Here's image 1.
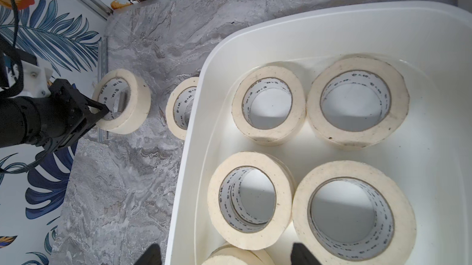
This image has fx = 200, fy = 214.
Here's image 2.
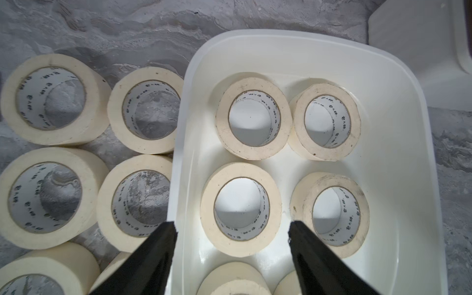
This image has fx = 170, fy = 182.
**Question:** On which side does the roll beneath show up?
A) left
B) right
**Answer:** A

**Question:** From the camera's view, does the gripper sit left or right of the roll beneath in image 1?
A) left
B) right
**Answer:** A

